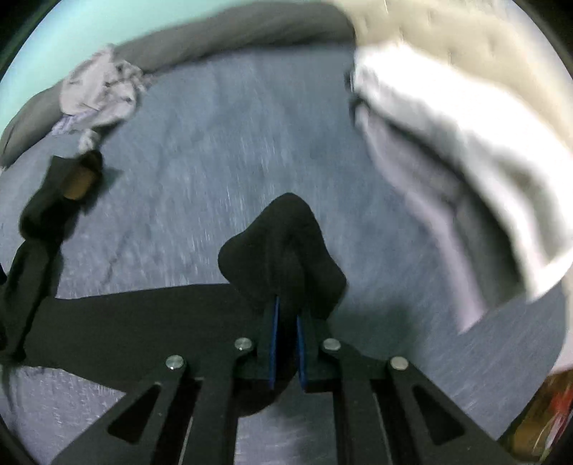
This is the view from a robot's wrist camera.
Depth estimate for the sleeve at pixel (x=286, y=246), please. In metres, please. Return JSON.
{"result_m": 0.109}
Tell me the distance between the camera and the point at (x=209, y=192). In metres, please. Return JSON.
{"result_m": 0.252}
Which is nearer to us in this shot, the point at (x=246, y=112) or the point at (x=442, y=162)? Return JSON.
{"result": "point at (x=442, y=162)"}
